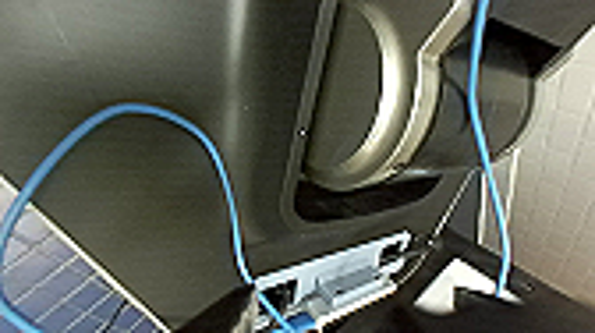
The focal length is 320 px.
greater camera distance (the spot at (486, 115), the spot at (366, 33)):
the spot at (486, 115)
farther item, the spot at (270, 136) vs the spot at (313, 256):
the spot at (313, 256)
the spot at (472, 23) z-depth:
14.6 cm
